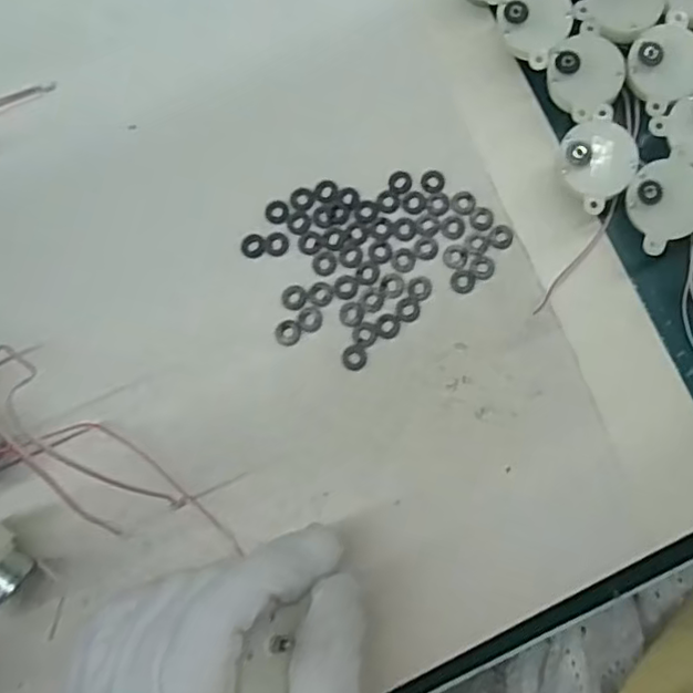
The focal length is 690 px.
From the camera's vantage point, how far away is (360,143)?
11.85 inches

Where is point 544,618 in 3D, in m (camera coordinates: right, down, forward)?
(0.080, 0.106, 0.286)

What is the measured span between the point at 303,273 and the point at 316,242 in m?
0.014

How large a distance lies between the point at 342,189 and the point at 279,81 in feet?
0.201

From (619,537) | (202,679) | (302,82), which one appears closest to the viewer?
(202,679)

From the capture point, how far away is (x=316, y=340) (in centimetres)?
30.4

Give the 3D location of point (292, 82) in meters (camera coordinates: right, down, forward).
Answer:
(-0.025, -0.122, 0.311)

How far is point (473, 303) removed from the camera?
0.956 feet

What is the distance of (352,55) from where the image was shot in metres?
0.303

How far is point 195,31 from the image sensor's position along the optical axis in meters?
0.319

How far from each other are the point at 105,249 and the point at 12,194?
0.049 metres

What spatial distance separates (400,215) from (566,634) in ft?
0.635

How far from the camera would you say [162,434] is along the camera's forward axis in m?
0.318

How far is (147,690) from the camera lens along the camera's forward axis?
10.07 inches

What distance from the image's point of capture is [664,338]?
0.275 m

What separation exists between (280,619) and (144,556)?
0.076 m

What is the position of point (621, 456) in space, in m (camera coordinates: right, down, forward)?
(0.114, 0.045, 0.279)

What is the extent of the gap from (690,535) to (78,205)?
29.8 centimetres

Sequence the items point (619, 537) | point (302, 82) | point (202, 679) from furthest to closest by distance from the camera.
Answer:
point (302, 82)
point (619, 537)
point (202, 679)

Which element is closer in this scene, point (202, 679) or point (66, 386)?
point (202, 679)

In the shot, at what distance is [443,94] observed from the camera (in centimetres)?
29.5

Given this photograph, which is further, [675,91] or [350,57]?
[350,57]

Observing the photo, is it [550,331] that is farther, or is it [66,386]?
[66,386]
